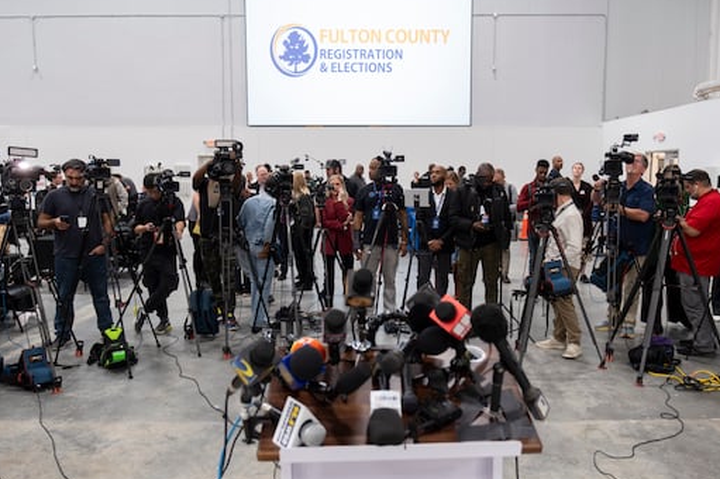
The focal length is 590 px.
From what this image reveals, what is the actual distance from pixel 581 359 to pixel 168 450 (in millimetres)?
3365

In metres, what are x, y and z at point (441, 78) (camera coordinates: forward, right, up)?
(13.05, 1.82, 3.59)

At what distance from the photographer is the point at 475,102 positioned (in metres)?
13.6

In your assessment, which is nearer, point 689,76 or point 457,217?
point 457,217

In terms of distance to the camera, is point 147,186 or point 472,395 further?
point 147,186

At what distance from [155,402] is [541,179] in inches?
206

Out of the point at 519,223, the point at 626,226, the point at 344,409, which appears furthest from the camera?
the point at 519,223

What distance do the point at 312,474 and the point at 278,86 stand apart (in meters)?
12.1

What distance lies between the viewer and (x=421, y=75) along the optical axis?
1293 cm

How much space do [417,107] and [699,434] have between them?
34.2ft

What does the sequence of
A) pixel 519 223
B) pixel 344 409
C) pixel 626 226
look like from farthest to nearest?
pixel 519 223, pixel 626 226, pixel 344 409

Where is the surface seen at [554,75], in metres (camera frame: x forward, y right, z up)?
(13.58, 4.51, 3.81)

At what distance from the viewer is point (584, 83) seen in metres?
13.6

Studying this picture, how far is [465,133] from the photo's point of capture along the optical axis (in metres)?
13.4

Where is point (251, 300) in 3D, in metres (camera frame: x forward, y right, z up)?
(6.68, -1.23, -0.70)

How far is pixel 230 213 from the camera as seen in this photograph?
5.08 m

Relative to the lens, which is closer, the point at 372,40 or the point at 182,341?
the point at 182,341

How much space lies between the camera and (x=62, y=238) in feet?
16.5

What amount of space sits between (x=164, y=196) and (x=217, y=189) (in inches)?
19.0

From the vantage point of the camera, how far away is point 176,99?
534 inches

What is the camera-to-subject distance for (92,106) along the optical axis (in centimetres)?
1351

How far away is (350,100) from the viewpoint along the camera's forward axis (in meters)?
13.0

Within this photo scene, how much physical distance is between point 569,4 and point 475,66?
8.36 ft
